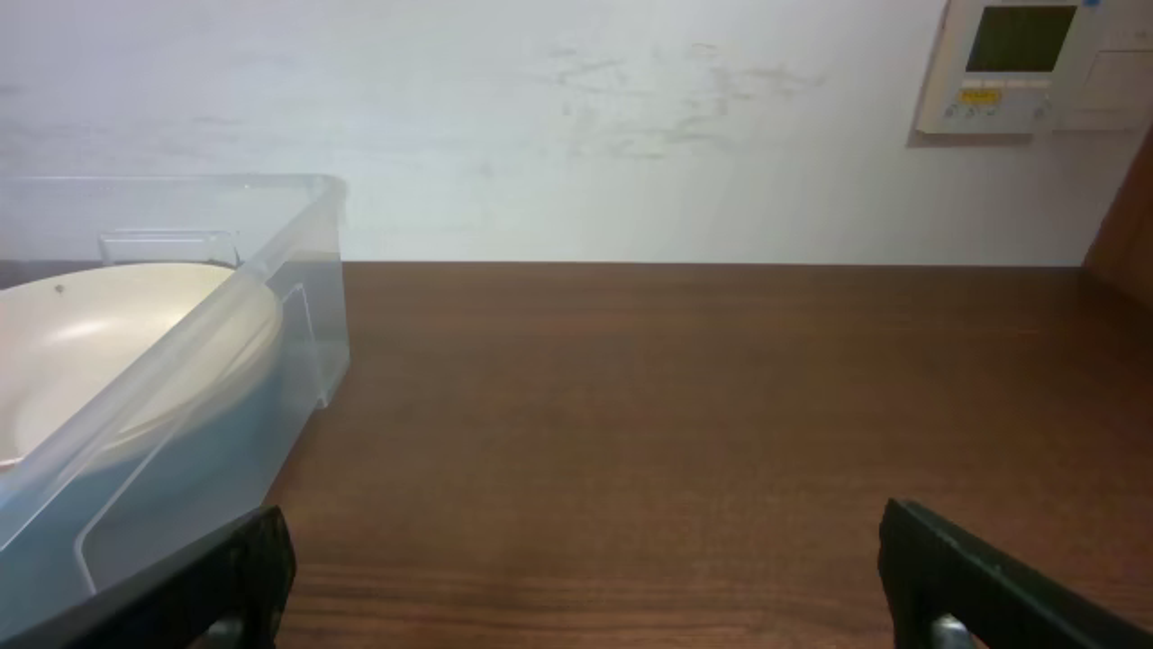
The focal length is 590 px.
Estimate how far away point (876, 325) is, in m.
0.511
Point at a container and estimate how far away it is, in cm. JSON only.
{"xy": [173, 330], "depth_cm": 22.5}
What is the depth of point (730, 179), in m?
0.589
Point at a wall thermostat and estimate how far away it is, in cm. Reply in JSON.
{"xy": [1015, 54], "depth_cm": 52.6}
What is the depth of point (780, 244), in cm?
62.1
